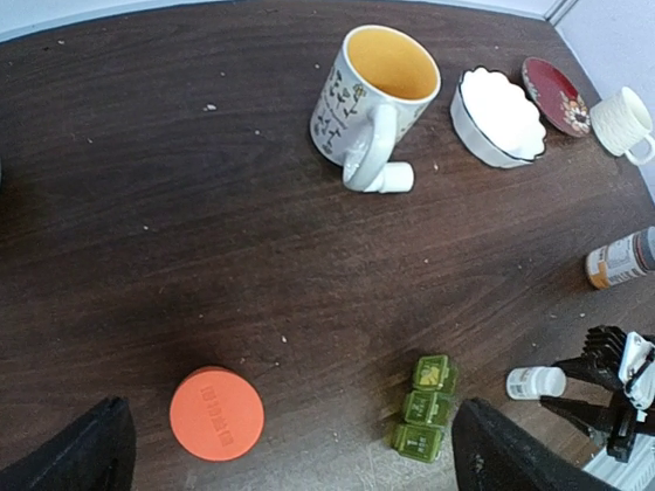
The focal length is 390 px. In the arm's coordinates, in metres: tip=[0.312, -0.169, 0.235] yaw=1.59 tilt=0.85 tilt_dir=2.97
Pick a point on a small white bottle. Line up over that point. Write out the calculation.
Small white bottle: at (531, 382)
Where the gripper would land: (250, 402)
Gap right in the picture ≈ 0.269 m
Gap up in the picture ≈ -0.005 m (measured parallel to the ground, though from here the point appears above the landing spot)
Picture right, in the arm's axes = (cos(yaw), sin(yaw)) = (cos(1.59), sin(1.59)) = (-0.019, 1.000)
Picture up, in the arm's axes = (-sin(yaw), cos(yaw)) = (-1.000, -0.019)
Move = gap right * picture right + gap up * picture up = 0.269 * (-0.019, 1.000) + (-0.005) * (-1.000, -0.019) = (0.000, 0.269) m
New position = tip + move = (0.312, -0.169) + (0.000, 0.269) = (0.312, 0.100) m
Length of the move = sqrt(0.000^2 + 0.269^2) = 0.269 m
Lined up before moving (within 0.02 m)? 0.269 >= 0.02, so no
